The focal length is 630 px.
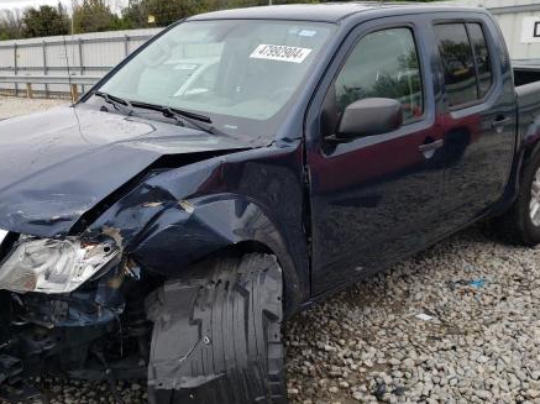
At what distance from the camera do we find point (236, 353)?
2.36 meters

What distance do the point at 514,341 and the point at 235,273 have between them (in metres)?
1.97

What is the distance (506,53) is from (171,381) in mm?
3568

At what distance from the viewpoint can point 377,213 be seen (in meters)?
3.46

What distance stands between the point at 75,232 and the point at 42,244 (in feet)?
0.44

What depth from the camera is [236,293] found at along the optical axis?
2.49 m

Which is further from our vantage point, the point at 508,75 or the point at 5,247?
the point at 508,75

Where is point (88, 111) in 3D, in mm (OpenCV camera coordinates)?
(-1054, -524, 3568)

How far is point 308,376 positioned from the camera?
326cm

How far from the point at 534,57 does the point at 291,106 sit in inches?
423

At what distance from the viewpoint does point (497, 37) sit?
4656 millimetres

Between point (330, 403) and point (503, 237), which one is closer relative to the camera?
point (330, 403)

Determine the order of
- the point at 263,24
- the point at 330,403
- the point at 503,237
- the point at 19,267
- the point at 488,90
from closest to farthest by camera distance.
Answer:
the point at 19,267 → the point at 330,403 → the point at 263,24 → the point at 488,90 → the point at 503,237

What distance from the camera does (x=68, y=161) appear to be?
2571 millimetres

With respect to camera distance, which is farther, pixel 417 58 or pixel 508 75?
pixel 508 75

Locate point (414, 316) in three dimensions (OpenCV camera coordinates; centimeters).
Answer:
(90, 72, 398)

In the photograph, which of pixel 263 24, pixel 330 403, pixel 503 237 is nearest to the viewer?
pixel 330 403

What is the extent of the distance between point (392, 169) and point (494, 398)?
4.13 feet

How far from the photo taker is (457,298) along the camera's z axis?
168 inches

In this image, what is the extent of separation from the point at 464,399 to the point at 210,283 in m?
1.47

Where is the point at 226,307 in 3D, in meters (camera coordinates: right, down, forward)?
(-0.17, 0.41, 2.44)

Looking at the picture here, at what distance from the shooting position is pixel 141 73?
3875 millimetres

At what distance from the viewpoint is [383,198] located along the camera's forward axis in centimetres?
347
